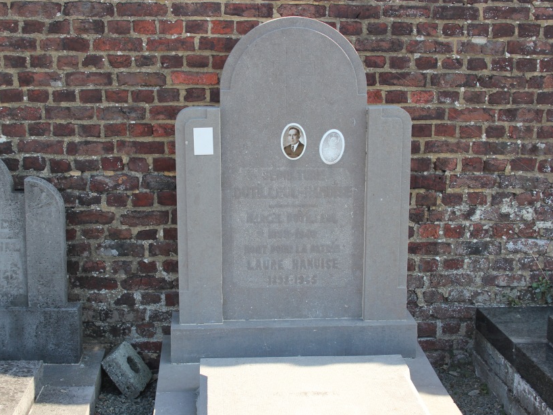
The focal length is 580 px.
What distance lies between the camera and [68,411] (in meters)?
2.76

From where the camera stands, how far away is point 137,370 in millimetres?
3368

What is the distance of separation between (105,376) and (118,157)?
128 centimetres

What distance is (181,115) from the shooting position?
9.49 ft

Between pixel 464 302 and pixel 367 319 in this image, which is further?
pixel 464 302

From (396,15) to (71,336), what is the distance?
105 inches

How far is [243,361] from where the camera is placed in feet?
9.31

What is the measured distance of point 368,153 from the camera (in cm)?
300

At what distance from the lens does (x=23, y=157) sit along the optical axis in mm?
3390

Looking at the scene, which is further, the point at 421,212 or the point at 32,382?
the point at 421,212

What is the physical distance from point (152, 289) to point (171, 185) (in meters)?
0.66

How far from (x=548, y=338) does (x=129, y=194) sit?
8.30 feet

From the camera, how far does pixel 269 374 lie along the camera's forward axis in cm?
271

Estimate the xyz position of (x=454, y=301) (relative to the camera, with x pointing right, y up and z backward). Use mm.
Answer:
(1145, -603, -3774)

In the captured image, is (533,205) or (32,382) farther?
(533,205)

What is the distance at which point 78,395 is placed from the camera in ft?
9.62

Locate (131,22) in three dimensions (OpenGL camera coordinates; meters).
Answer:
(-0.84, 1.07, -3.32)

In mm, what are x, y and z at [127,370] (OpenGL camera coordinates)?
(-843, -924, -3265)

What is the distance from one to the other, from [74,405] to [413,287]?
2138 mm

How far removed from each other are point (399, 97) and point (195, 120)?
136 centimetres

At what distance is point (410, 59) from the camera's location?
352cm
